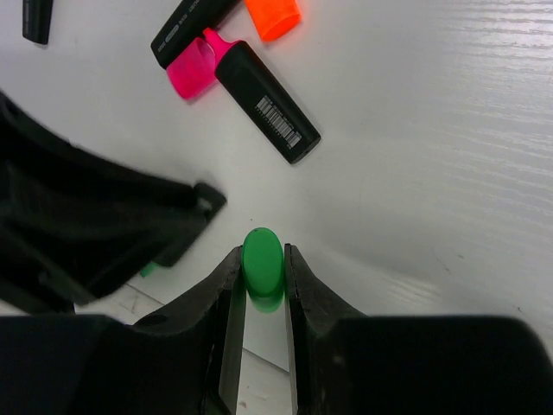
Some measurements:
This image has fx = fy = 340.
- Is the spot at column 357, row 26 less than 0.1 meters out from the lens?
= no
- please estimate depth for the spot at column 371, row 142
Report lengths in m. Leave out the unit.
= 0.181
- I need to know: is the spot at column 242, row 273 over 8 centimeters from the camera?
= yes
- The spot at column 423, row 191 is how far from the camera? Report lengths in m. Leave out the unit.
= 0.172
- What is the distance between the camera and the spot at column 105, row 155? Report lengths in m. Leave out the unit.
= 0.280
